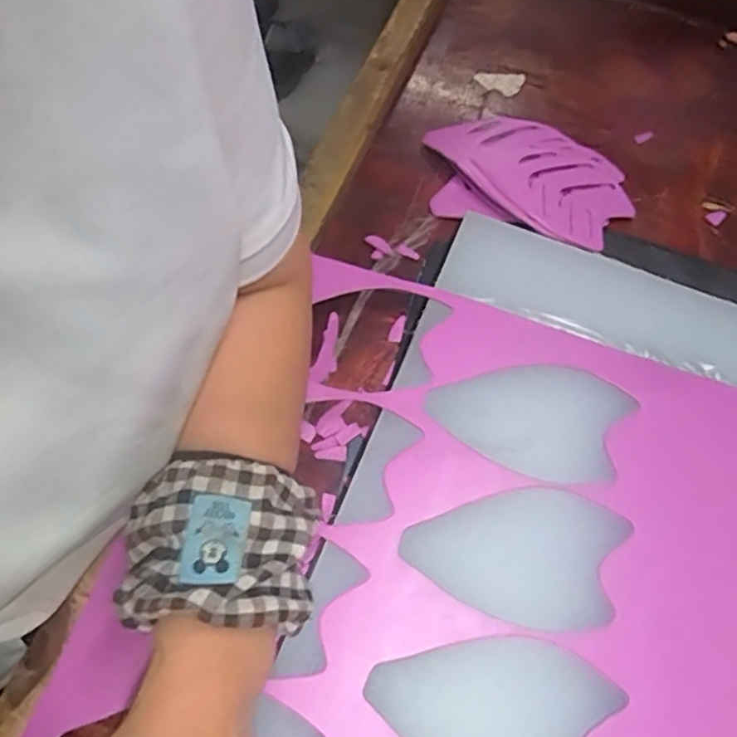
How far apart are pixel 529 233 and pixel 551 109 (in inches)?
6.68

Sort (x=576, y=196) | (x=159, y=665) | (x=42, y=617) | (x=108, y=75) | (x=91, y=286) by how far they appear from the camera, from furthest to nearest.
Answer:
(x=576, y=196), (x=42, y=617), (x=159, y=665), (x=91, y=286), (x=108, y=75)

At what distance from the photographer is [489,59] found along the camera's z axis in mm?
618

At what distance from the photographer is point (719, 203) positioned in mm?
544

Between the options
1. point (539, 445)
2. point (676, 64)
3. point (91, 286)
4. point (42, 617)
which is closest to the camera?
point (91, 286)

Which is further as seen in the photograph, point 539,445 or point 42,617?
point 539,445

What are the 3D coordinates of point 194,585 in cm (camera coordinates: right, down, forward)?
(-6.8, 8.5, 25.9)

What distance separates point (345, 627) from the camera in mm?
361

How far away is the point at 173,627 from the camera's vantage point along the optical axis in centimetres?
26.8

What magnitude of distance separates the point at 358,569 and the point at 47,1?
11.87 inches

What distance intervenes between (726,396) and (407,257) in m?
0.239

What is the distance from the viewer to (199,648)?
0.866ft

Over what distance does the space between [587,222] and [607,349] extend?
0.121 meters

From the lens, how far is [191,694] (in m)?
0.253

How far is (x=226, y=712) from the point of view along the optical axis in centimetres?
25.8

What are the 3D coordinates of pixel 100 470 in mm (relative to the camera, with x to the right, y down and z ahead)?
(-101, 39, 248)

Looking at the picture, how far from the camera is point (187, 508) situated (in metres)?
0.276

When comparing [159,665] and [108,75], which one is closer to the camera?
[108,75]

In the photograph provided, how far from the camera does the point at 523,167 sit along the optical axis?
52.0 centimetres

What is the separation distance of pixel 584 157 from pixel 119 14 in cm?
44.1

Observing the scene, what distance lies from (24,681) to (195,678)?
0.157 metres

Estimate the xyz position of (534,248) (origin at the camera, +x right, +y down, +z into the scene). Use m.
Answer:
(0.120, -0.087, 0.479)

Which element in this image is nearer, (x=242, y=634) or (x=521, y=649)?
(x=242, y=634)
